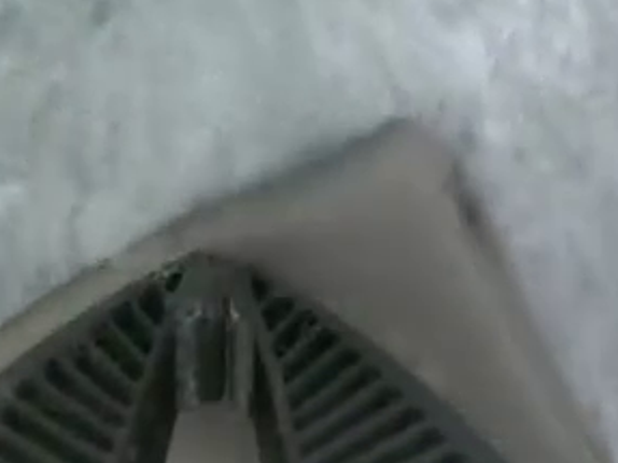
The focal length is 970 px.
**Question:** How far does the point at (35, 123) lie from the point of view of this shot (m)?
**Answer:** 0.131 m

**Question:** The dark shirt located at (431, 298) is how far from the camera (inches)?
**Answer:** 5.5 in

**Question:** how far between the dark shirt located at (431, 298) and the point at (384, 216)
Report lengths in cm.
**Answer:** 1.4 cm

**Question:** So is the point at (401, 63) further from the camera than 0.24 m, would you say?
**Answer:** nope

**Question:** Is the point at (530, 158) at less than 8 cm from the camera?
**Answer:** nope

